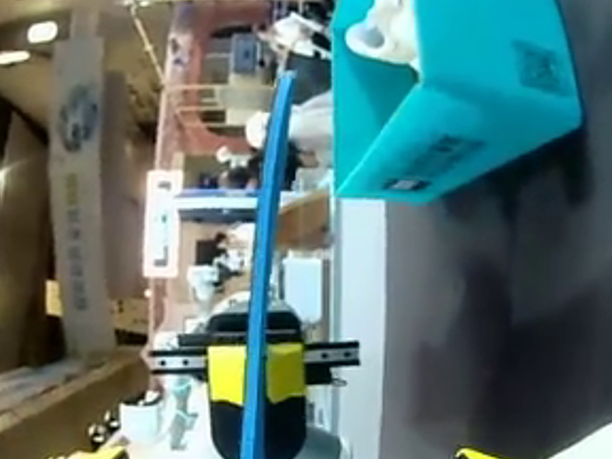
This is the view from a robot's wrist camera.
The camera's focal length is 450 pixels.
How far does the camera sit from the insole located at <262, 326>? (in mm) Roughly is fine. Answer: It's roughly 171 mm from the lens.
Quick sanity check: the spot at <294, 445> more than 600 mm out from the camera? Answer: no
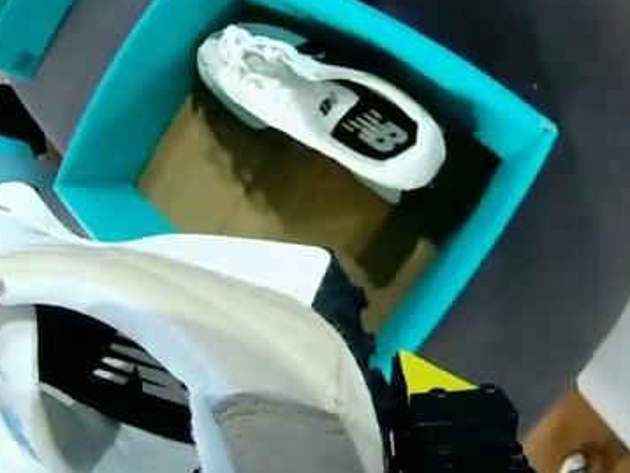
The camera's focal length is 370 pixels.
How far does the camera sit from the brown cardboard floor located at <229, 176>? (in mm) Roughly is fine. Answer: It's roughly 421 mm from the lens.
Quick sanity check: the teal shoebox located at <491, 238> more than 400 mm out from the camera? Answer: no
